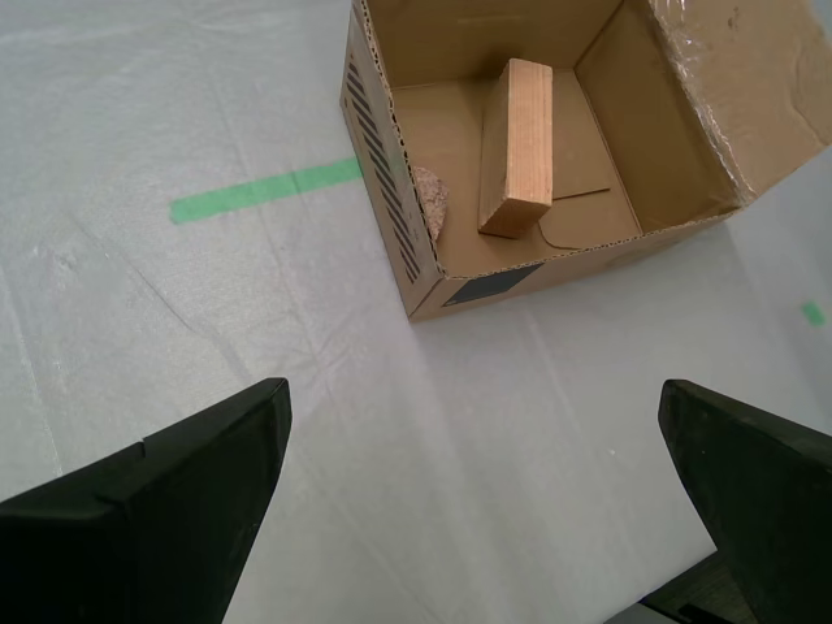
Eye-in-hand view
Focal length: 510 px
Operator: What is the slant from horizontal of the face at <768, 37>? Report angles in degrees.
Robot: 53
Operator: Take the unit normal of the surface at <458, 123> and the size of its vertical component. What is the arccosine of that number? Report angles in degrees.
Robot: 0
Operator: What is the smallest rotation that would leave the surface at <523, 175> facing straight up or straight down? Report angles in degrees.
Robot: 2
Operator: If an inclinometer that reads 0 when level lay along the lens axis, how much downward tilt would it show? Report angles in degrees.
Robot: 71
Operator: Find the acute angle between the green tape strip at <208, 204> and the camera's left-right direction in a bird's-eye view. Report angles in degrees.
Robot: 22
